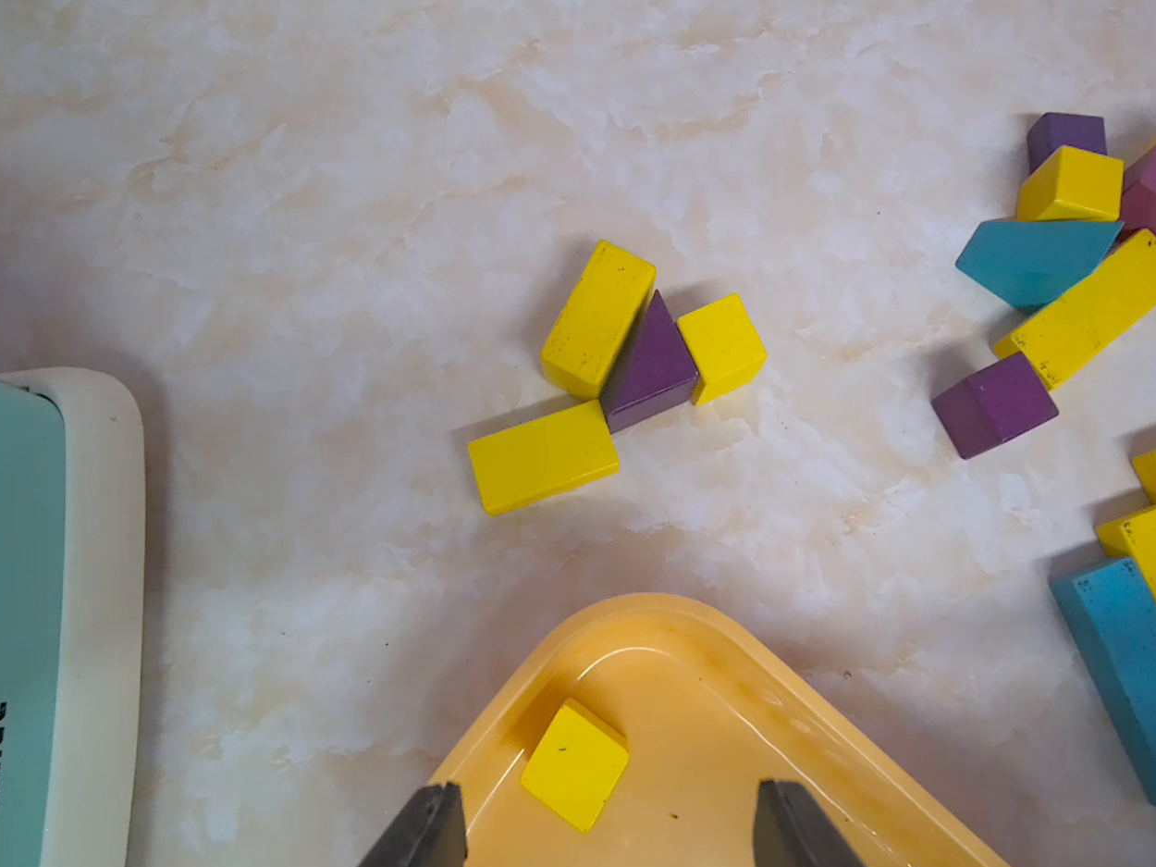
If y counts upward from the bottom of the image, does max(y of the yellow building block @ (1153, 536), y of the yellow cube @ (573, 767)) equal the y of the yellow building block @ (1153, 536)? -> yes
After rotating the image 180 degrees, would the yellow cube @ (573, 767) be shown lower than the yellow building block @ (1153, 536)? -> no
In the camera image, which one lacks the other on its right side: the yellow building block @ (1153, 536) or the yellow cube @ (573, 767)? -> the yellow building block
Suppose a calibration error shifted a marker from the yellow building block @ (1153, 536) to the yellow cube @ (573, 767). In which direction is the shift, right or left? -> left
